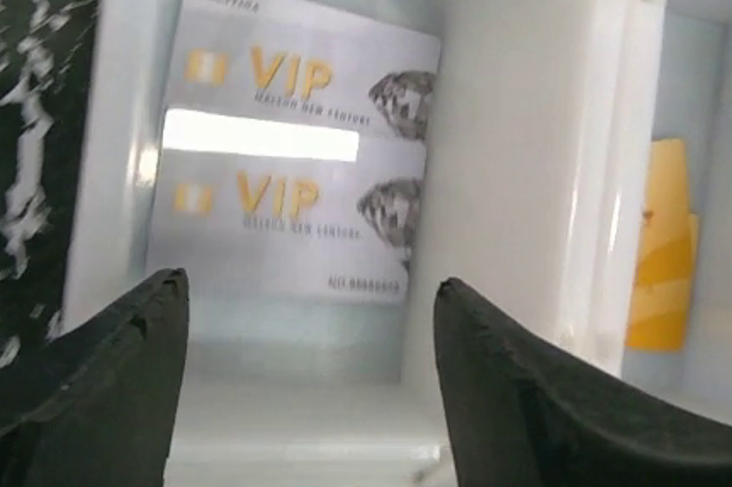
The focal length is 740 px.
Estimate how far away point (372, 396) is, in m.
0.229
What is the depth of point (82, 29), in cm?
21.1
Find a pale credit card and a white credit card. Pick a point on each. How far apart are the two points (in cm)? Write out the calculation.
Pale credit card: pixel (281, 226), depth ≈ 22.8 cm
White credit card: pixel (289, 60), depth ≈ 22.5 cm
Offset in the image plane ≈ 5.1 cm
Depth offset = 22.8 − 22.5 = 0.3 cm
Total distance = √(offset in the image plane² + depth offset²) = √(5.1² + 0.3²) = 5.1 cm
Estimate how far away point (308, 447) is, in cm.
19.4
